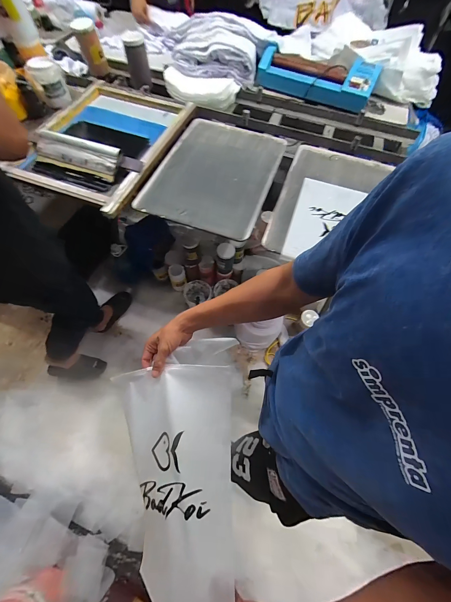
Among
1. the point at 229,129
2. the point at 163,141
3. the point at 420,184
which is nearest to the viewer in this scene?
the point at 420,184

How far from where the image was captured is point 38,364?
4.336 ft

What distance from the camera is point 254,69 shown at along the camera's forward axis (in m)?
1.093

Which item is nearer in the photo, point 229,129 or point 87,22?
point 229,129

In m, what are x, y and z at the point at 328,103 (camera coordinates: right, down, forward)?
(0.427, -0.815, 1.051)

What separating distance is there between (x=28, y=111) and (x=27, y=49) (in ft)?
0.799

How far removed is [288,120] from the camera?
1111mm

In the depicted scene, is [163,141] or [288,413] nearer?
[288,413]

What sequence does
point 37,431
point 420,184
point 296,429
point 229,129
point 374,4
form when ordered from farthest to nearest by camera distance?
point 374,4, point 37,431, point 229,129, point 296,429, point 420,184

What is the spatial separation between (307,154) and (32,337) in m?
1.597

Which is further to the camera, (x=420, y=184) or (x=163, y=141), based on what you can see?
(x=163, y=141)

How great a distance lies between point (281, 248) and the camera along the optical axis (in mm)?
761

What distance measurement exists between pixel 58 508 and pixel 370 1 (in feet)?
9.950

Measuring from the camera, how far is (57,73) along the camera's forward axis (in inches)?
40.29

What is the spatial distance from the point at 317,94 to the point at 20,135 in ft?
3.586

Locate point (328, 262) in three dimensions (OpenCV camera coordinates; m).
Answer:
(0.138, -0.051, 0.343)

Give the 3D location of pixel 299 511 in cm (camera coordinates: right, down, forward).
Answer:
(15.2, 43.4, 52.5)

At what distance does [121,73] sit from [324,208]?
4.044ft

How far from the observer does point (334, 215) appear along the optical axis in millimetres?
825

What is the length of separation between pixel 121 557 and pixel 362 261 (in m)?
1.311

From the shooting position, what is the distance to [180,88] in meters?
1.083

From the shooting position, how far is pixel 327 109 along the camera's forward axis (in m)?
1.054

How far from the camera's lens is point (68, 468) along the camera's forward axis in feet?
3.597
